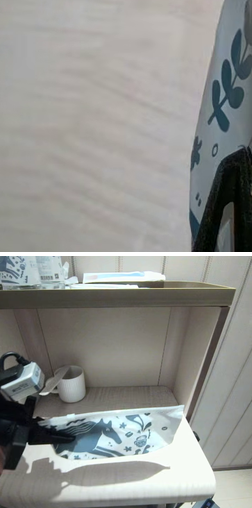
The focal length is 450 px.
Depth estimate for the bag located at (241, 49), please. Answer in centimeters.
13.8

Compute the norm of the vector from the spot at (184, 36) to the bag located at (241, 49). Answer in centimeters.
15.0

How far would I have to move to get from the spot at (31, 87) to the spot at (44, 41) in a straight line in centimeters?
3.2

